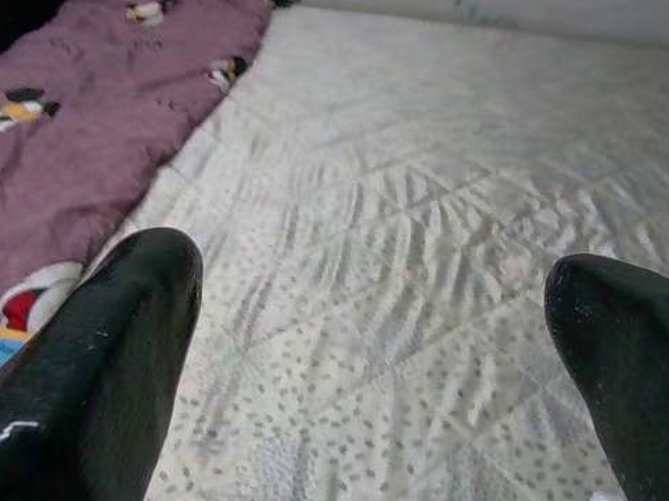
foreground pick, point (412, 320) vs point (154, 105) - point (412, 320)
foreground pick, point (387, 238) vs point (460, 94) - point (387, 238)
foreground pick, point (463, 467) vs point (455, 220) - point (463, 467)
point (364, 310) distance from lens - 60.0 centimetres
